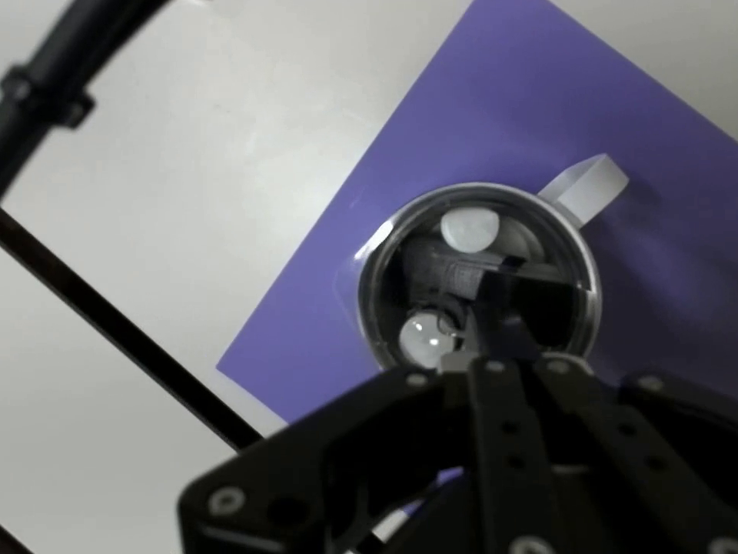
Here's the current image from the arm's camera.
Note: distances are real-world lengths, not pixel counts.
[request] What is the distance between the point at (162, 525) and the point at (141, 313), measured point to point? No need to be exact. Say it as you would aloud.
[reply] Two hundred seventy-five millimetres
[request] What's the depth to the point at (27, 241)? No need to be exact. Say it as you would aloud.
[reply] Three hundred forty-four millimetres
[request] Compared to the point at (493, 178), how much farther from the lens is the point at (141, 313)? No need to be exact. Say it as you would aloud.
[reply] Fifty-two millimetres
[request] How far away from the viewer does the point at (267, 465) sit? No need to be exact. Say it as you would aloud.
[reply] Ninety-four millimetres
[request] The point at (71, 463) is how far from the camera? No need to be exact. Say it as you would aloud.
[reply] Three hundred sixty-two millimetres
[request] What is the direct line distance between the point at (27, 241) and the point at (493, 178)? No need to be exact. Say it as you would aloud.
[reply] Two hundred seventy-four millimetres
